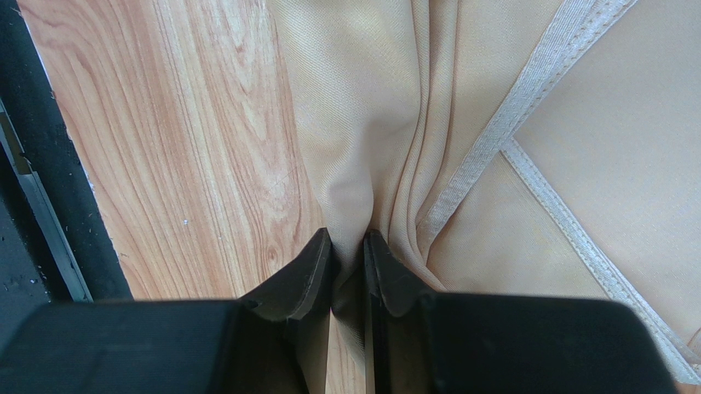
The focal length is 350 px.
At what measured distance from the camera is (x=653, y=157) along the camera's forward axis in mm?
141

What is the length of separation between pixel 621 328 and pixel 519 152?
0.395 feet

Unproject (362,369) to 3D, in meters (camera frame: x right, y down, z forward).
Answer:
(0.008, 0.087, 0.175)

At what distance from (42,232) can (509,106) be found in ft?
0.716

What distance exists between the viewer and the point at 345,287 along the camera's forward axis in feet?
0.434

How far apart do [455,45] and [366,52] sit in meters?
0.034

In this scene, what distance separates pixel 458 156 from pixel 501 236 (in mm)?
42

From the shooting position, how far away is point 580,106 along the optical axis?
0.445 ft

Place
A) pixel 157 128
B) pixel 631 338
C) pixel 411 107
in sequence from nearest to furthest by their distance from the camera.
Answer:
1. pixel 631 338
2. pixel 411 107
3. pixel 157 128

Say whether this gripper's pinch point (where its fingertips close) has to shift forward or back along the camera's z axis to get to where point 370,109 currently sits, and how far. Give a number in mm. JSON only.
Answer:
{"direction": "back", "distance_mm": 28}

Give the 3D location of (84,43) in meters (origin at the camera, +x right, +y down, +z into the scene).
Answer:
(-0.103, -0.060, 0.137)

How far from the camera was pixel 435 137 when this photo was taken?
13.3cm

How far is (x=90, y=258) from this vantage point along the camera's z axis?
179 millimetres

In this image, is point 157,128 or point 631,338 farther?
point 157,128

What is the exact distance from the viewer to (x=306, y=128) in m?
0.133

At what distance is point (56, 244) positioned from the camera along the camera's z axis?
0.172m

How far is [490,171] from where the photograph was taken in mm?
142

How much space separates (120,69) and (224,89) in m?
0.042

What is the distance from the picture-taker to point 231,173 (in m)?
0.151

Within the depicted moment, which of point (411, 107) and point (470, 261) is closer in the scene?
point (411, 107)

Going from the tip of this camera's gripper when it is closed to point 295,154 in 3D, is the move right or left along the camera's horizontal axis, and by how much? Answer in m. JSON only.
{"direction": "left", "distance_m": 0.021}

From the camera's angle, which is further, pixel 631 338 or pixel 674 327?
pixel 674 327

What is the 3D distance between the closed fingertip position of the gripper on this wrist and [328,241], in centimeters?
2.3

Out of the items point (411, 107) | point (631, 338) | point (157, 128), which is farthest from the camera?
point (157, 128)

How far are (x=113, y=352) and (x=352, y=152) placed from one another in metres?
0.100

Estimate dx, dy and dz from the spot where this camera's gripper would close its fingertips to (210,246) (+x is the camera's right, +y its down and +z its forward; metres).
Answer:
(-0.062, 0.006, 0.013)

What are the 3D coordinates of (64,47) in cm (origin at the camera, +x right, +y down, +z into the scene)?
(-11.1, -5.9, 13.8)
